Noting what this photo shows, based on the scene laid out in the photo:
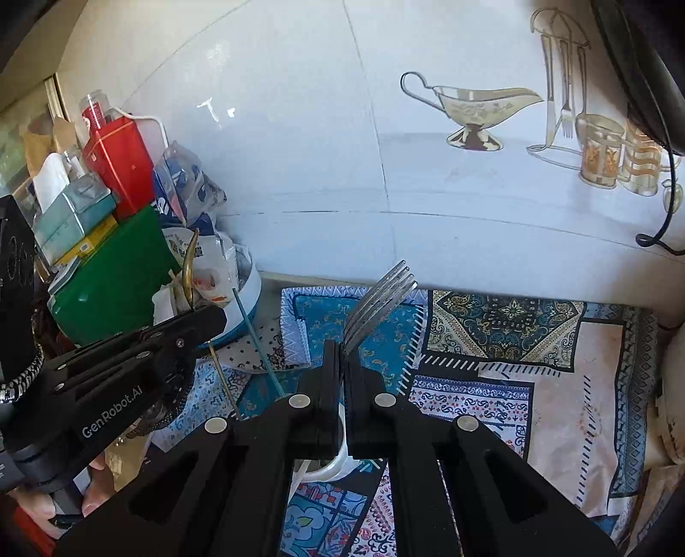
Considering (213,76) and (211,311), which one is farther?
(213,76)

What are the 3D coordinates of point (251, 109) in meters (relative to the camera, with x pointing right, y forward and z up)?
(-0.100, 0.257, 0.208)

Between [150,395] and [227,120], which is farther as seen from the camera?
[227,120]

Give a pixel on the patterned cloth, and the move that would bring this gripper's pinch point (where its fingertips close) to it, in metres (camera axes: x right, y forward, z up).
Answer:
(492,343), offset (0.226, 0.195, -0.050)

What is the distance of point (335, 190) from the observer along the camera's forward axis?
1.004 ft

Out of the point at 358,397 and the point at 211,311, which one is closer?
the point at 358,397

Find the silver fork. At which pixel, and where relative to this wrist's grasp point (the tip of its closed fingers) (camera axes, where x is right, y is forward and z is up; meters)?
[381, 304], offset (0.018, -0.023, 0.028)

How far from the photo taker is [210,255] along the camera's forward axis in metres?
0.33

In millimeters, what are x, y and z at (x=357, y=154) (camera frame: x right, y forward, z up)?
(24, 260, 139)

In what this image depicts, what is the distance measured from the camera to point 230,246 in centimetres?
34.1

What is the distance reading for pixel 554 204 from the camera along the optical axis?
0.647 feet

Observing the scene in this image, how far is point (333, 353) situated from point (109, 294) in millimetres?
453

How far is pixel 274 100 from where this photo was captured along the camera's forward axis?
0.790 feet

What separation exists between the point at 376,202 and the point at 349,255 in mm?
101

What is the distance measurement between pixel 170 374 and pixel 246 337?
33.8cm

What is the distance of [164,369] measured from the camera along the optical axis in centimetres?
8.9

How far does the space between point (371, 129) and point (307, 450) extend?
0.880ft

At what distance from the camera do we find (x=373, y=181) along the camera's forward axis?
0.28 m

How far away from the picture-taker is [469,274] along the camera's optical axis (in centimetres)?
31.3
